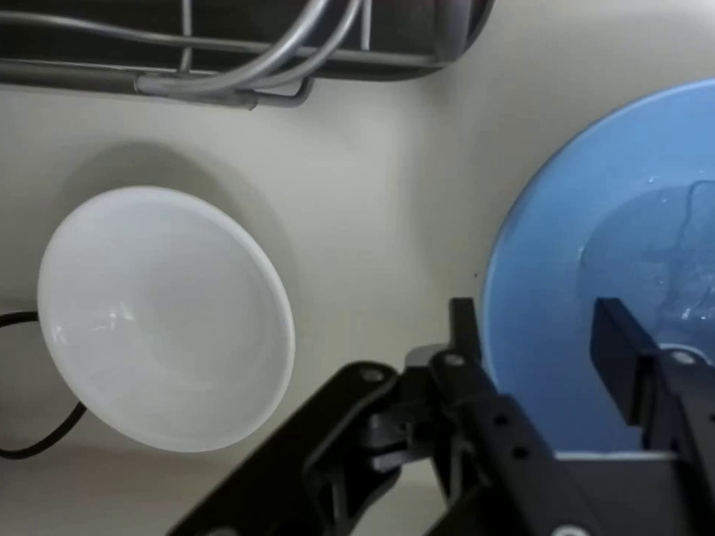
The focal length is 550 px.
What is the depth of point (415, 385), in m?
0.12
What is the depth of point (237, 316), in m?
0.29
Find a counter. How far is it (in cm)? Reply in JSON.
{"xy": [373, 224], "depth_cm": 27.1}
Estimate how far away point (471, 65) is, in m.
0.24
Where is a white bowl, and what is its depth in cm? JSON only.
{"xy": [165, 321], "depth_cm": 29.9}
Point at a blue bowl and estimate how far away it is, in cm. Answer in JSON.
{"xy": [552, 246], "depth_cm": 21.9}
